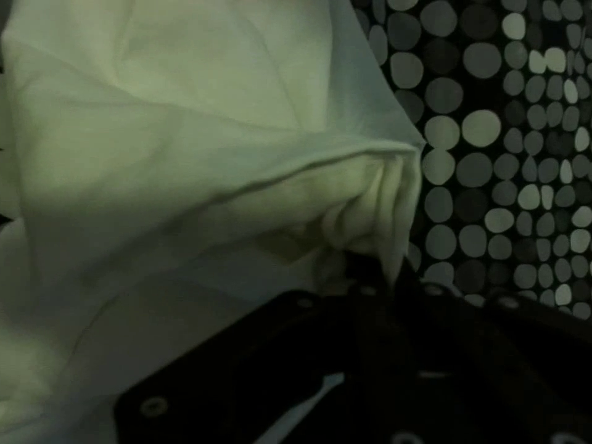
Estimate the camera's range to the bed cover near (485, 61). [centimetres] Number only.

35.7

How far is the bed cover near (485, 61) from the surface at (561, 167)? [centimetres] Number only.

12.3

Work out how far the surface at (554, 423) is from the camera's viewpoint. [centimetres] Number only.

7.2

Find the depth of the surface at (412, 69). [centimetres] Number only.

35.3

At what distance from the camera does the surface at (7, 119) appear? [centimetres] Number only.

22.5

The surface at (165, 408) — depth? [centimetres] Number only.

8.4

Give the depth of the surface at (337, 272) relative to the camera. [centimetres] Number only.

16.8

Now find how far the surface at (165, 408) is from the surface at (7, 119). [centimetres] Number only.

20.4

